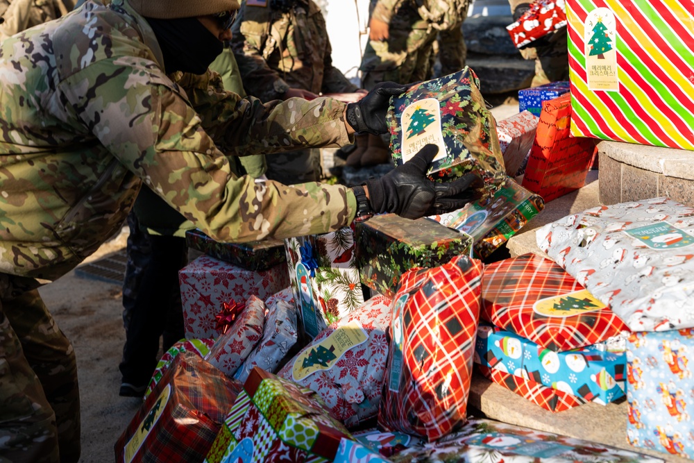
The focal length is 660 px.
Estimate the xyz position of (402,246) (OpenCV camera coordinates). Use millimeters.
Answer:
(168, 47, 2012)

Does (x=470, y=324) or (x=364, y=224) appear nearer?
(x=470, y=324)

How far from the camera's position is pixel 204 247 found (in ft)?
9.81

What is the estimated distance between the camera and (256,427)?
5.41 feet

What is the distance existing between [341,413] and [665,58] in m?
1.48

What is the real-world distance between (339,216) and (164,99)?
547 millimetres

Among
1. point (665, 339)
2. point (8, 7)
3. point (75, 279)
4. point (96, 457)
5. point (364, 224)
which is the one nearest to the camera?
point (665, 339)

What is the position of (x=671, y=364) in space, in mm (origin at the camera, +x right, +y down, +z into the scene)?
(694, 285, 1411)

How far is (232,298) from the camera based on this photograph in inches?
112

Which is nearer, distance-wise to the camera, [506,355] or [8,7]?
[506,355]

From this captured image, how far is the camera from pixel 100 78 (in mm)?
1652

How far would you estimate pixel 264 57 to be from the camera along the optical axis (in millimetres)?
4492

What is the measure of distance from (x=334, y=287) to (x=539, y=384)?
32.6 inches

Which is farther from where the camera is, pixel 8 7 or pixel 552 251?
pixel 8 7

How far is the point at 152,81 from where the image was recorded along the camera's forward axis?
1661 mm

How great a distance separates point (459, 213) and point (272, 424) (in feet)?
3.56

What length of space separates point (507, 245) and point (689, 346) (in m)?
1.00

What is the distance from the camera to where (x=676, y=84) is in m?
2.05

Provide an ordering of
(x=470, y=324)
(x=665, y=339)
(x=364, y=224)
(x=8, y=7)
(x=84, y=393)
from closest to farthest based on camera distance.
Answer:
(x=665, y=339) < (x=470, y=324) < (x=364, y=224) < (x=84, y=393) < (x=8, y=7)

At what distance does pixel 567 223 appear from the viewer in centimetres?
192

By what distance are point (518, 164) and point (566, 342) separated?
4.01ft

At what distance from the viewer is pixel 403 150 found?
1983mm

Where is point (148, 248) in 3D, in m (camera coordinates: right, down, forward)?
(-0.92, 0.08, 3.07)
